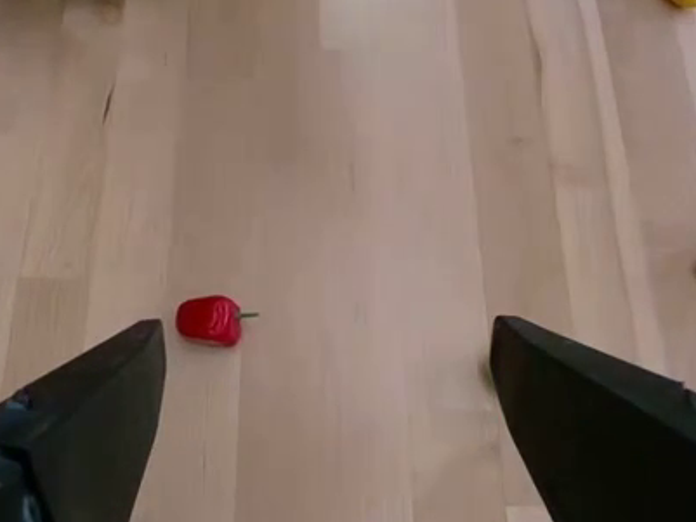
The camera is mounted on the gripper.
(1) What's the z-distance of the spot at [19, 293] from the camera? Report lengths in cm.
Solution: Estimated at 32.8 cm.
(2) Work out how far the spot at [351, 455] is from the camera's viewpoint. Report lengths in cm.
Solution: About 31.4 cm from the camera.
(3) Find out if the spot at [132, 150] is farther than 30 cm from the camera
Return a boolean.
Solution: true
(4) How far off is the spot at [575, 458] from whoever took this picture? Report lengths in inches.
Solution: Depth: 3.4 in.
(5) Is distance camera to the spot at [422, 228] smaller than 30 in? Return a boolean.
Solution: true
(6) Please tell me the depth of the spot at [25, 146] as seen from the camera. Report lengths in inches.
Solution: Roughly 14.1 in from the viewpoint.
